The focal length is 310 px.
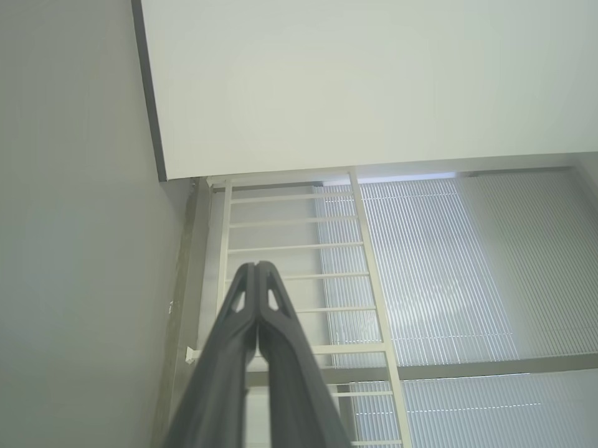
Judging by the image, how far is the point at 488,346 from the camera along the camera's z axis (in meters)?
1.333

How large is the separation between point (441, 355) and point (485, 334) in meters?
0.214

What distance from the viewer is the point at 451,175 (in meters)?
1.748

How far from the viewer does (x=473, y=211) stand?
1634 mm

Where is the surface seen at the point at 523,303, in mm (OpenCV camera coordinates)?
(965, 345, 1409)

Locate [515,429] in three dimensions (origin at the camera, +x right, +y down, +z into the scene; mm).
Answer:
(792, 756, 1183)

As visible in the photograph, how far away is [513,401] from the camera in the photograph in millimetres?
1231

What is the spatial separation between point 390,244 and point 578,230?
888mm

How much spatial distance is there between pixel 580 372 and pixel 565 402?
0.140 metres

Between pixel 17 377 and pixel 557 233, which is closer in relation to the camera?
pixel 17 377

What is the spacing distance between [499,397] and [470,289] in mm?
431

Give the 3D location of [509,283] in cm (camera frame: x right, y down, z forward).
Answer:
(93.1, 26.4, 145.1)

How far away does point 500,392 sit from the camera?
124.7 cm

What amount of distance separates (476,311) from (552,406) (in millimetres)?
408

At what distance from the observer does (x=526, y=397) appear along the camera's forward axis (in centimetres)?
123.7

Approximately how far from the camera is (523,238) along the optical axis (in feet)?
5.085

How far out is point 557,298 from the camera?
1.407 m

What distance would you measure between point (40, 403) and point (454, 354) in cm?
140.3

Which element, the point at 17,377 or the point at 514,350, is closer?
the point at 17,377

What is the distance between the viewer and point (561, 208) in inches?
63.73

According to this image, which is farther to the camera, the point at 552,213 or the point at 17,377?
the point at 552,213
